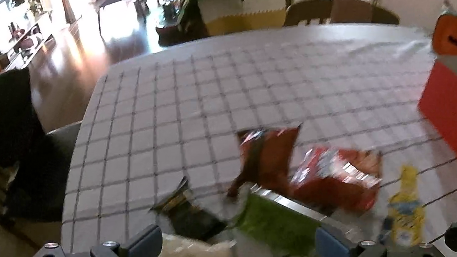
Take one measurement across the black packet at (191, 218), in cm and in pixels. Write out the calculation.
Real size ≈ 6.3 cm
Endpoints: (169, 194), (209, 238)
Size in the image = sqrt((209 - 169)^2 + (238 - 194)^2) = 59 px
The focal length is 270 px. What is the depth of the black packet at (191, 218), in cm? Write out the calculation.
Distance = focal length * real size / size in the image = 270 * 6.3 / 59 = 28.8 cm
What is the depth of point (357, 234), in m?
0.23
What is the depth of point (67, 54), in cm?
259.0
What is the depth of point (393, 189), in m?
0.30
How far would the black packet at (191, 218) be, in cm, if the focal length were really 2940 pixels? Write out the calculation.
Distance = focal length * real size / size in the image = 2940 * 6.3 / 59 = 313.9 cm
